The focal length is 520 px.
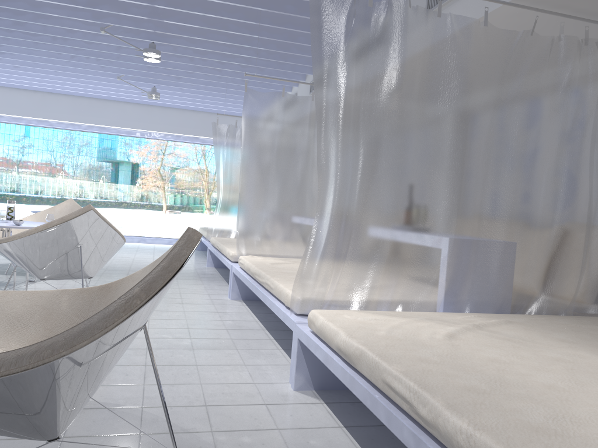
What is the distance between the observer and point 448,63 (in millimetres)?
2565

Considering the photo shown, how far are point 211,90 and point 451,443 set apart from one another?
7.10 metres

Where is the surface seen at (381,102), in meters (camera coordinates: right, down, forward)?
(0.40, -0.58, 2.48)

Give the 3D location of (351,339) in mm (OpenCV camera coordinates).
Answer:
(184, 403, 1802)

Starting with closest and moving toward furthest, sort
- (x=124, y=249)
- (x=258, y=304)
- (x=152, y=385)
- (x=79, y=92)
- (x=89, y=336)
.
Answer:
(x=89, y=336)
(x=152, y=385)
(x=258, y=304)
(x=124, y=249)
(x=79, y=92)

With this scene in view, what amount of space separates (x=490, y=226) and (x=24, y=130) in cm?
1001

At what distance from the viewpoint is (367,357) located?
165cm

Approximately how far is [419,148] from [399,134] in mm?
133

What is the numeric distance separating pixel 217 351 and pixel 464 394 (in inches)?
72.8

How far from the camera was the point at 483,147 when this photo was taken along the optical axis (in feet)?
8.85

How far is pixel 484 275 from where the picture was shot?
272cm

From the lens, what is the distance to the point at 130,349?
2.83 meters

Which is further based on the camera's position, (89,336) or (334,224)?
(334,224)

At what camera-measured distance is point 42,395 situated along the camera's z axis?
44.8 inches

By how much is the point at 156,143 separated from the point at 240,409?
9.48 metres

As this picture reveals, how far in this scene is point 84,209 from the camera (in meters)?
3.42

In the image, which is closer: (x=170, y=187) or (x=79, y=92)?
(x=79, y=92)

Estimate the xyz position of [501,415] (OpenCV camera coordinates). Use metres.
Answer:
(0.46, 0.44, 1.19)

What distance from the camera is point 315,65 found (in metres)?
2.43

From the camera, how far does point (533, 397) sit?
4.35 feet

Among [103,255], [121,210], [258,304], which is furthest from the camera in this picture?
[121,210]

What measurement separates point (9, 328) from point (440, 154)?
1997mm

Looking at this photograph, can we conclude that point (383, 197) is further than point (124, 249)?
No
